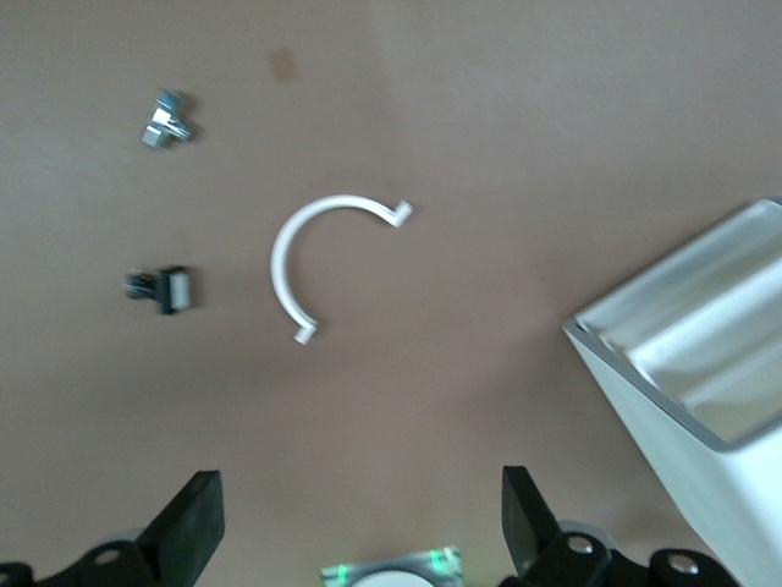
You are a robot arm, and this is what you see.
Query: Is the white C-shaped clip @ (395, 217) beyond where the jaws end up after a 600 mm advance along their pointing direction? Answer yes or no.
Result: No
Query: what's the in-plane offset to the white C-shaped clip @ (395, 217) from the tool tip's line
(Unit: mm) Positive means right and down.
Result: (10, -120)
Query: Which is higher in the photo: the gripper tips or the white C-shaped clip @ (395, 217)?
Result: The white C-shaped clip @ (395, 217)
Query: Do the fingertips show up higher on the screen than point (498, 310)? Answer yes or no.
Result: No
